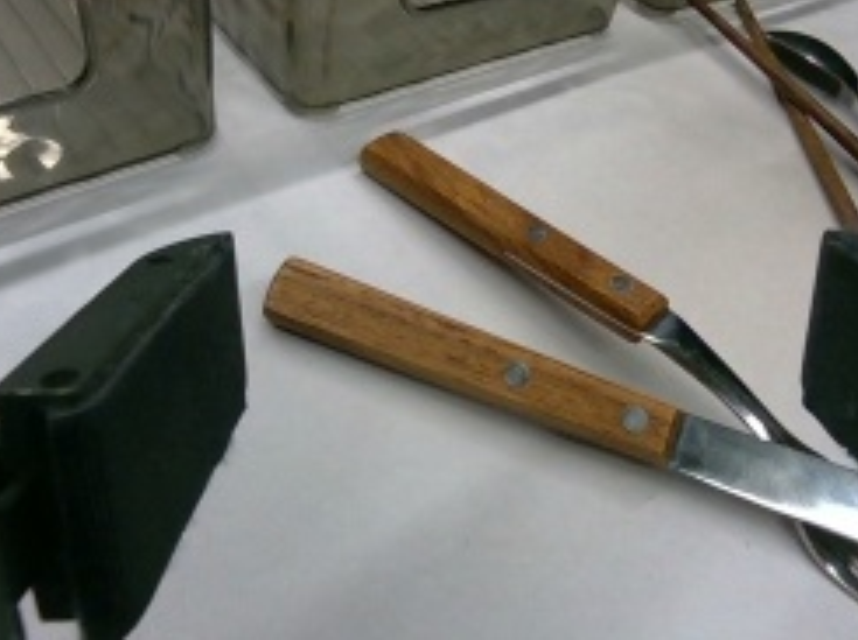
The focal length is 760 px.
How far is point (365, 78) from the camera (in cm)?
24.6
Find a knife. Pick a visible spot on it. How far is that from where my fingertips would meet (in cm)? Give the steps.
Where the fingertips would meet: at (530, 271), depth ≈ 11.4 cm
Knife: at (323, 306), depth ≈ 17.7 cm
Ahead = object depth − fingertip depth = 17.7 − 11.4 = 6.3 cm
Right of the fingertips ≈ -4.2 cm
Down from the fingertips ≈ 1.2 cm
Distance = √(ahead² + right² + down²) = √(6.3² + (-4.2)² + 1.2²) = 7.7 cm
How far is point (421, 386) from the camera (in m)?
0.178
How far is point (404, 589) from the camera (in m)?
0.144
